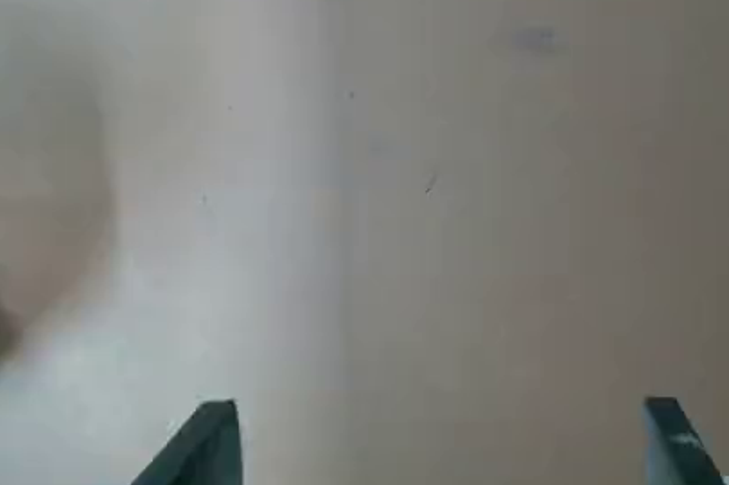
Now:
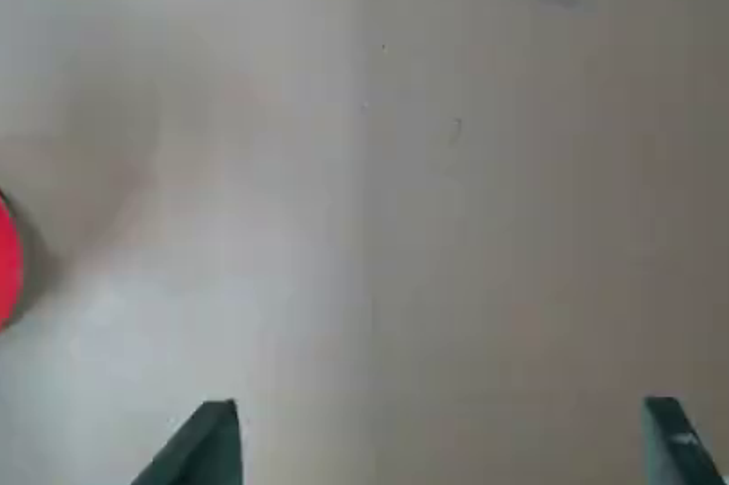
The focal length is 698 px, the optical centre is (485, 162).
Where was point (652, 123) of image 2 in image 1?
[628, 157]
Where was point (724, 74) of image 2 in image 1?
[700, 105]
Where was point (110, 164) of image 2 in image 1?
[65, 216]
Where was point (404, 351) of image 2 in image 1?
[382, 394]
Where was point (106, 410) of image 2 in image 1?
[75, 467]
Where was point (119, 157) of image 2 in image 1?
[74, 209]
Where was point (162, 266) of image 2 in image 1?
[126, 319]
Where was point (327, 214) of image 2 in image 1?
[297, 260]
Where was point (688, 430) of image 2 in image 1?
on the gripper
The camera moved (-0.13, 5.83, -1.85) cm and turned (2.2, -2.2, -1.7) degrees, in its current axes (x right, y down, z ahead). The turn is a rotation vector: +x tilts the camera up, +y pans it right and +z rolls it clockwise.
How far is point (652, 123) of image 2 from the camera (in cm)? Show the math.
Same point in image 1: (628, 157)
Lens distortion: small
Corrected for the turn = (628, 157) rotated by (-2.2, 2.2, 1.7) degrees = (656, 189)
Parallax in y = 189 − 123 = 66 px
Pixels from centre = 189 − 162 = 27 px
Depth = (focal length × move down − pixels from centre × move ahead) ÷ parallax = (698 × 5.83 − 27 × (-1.85)) ÷ 66 = (4069.34 − (-49.95)) ÷ 66 = 4119.29 ÷ 66 = 62.4 cm
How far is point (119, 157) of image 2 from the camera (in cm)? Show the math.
Same point in image 1: (74, 209)
Lens distortion: small
Corrected for the turn = (74, 209) rotated by (-2.2, 2.2, 1.7) degrees = (107, 223)
Parallax in y = 223 − 157 = 66 px
Pixels from centre = 223 − 162 = 61 px
Depth = (focal length × move down − pixels from centre × move ahead) ÷ parallax = (698 × 5.83 − 61 × (-1.85)) ÷ 66 = (4069.34 − (-112.85)) ÷ 66 = 4182.19 ÷ 66 = 63.4 cm
